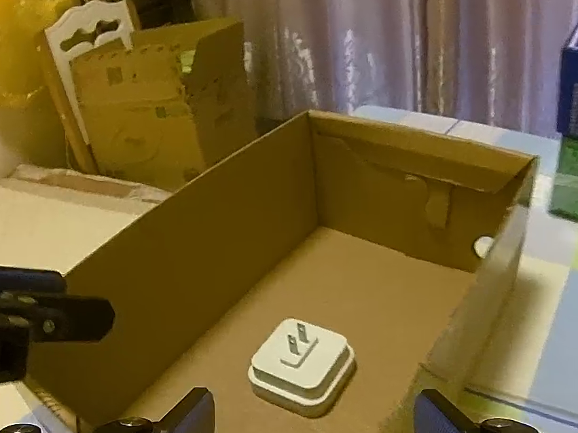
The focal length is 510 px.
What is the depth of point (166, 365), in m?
0.39
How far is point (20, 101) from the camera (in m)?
1.25
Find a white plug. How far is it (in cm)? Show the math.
Pixel: (302, 366)
Endpoints: (260, 346), (344, 386)
Span in pixels = √((344 − 260)² + (386 − 346)²) = 93 px
Physical span ≈ 6.6 cm
Distance from the camera = focal length × physical span ÷ span in pixels = 510 × 6.6 ÷ 93 = 36.2 cm
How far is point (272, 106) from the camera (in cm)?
187.3
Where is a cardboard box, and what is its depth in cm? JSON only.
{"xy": [348, 226], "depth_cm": 50.4}
